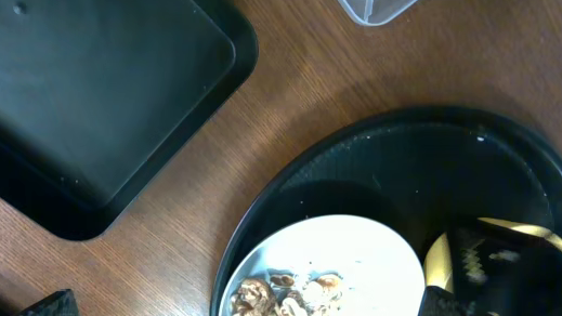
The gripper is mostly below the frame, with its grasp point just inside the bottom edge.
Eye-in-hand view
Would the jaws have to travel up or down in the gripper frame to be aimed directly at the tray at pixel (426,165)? down
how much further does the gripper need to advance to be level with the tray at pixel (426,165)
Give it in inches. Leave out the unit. 8.2
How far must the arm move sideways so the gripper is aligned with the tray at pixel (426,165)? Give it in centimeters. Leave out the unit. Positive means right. 15.0
